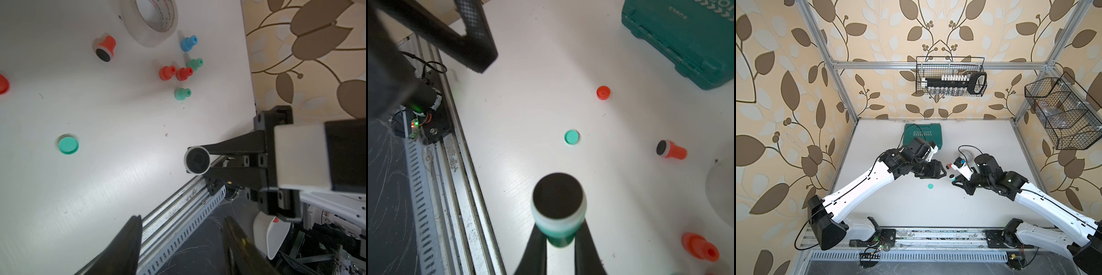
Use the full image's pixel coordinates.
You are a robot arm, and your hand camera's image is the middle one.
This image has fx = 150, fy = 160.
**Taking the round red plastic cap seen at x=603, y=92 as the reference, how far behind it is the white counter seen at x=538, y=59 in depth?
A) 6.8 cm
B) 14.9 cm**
A)

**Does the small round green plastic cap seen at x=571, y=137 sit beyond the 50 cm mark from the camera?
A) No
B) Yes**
A)

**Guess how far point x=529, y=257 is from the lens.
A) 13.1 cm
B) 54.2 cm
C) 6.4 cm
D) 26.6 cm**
C)

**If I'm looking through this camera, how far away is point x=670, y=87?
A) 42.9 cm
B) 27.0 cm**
B)

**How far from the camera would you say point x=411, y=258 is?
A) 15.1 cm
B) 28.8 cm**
B)

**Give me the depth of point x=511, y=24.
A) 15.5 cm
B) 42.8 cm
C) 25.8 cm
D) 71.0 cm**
B)

